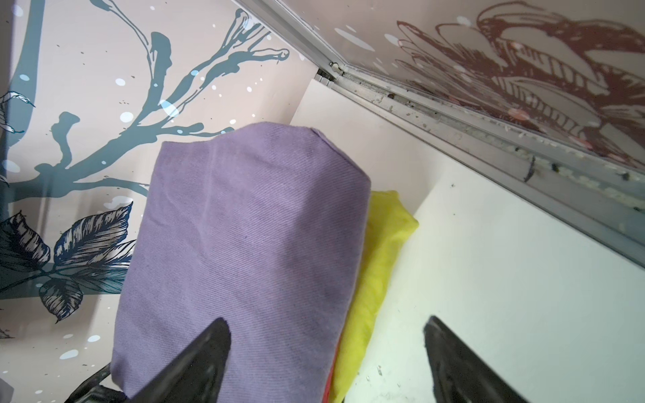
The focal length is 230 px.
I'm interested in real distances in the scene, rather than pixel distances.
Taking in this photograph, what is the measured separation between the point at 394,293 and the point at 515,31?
208 millimetres

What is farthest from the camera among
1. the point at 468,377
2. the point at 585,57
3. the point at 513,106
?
the point at 513,106

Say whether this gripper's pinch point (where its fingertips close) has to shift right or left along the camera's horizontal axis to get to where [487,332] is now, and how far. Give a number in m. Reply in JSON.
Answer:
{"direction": "right", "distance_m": 0.124}

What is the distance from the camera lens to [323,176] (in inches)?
5.60

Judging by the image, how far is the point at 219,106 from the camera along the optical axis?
0.432m

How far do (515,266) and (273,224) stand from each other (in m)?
0.179

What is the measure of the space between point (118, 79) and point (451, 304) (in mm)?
523

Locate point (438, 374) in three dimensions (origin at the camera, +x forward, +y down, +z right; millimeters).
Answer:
(84, 61, 43)

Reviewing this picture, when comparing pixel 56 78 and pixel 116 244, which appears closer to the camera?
pixel 56 78

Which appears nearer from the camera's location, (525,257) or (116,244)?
(525,257)

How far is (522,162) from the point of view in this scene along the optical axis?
21.2 centimetres

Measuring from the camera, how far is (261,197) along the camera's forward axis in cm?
15.4

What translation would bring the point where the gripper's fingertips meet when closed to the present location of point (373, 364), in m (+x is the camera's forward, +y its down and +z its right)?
(0.137, 0.108, 0.051)

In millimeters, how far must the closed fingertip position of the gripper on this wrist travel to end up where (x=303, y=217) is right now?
63

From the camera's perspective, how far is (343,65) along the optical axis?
0.432 m

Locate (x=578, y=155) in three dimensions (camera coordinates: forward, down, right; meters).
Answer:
(0.186, -0.033, 0.210)

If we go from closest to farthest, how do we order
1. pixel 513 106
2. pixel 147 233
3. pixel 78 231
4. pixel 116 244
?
pixel 513 106
pixel 147 233
pixel 78 231
pixel 116 244

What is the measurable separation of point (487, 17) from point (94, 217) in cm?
63.1

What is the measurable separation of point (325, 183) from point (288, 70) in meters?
0.384

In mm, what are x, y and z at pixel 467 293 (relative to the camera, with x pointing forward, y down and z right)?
(186, 72, 118)

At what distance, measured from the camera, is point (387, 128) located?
0.277 metres

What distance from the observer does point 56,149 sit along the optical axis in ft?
1.184

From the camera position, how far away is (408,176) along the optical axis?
245 millimetres

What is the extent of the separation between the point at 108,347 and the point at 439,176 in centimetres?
88.2

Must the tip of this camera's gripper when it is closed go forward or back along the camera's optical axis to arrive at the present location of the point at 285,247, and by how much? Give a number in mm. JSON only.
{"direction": "forward", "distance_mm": 46}

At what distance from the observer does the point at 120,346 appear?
0.231m

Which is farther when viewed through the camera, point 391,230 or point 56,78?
point 56,78
